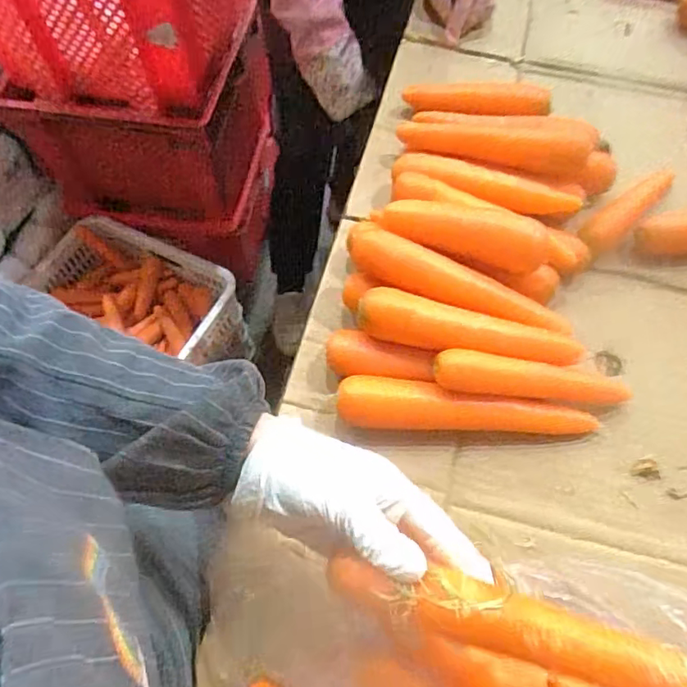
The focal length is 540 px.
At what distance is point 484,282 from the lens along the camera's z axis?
0.445 metres

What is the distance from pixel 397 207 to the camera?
1.542 feet

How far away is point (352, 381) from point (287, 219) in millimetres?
935

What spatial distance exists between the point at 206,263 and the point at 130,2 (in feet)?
1.714

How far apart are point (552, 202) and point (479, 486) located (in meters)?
0.267

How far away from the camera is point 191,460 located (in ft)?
0.946

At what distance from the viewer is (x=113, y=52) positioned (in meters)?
0.874

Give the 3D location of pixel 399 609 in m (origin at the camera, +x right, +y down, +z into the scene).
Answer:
(0.028, 0.134, 0.272)

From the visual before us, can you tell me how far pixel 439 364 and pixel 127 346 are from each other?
0.223 m

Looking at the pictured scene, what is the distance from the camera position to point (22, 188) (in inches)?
44.33

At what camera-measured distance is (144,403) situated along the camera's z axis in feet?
0.967

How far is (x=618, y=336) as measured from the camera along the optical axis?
1.594 ft

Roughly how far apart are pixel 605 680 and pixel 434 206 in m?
0.349

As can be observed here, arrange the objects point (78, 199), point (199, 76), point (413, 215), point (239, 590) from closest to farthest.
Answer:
point (239, 590) → point (413, 215) → point (199, 76) → point (78, 199)

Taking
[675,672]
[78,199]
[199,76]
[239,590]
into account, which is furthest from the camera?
[78,199]

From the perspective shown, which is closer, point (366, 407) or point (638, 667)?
point (638, 667)

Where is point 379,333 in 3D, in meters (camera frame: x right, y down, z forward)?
(0.029, -0.008, 0.432)

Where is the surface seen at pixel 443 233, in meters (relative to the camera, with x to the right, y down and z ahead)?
(0.086, -0.094, 0.462)

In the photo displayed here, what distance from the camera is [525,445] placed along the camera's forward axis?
0.440 metres

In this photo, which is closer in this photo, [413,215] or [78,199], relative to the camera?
[413,215]

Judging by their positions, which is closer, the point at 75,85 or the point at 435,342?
the point at 435,342

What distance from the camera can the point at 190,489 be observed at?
304 millimetres

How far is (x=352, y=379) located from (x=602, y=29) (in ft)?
2.019
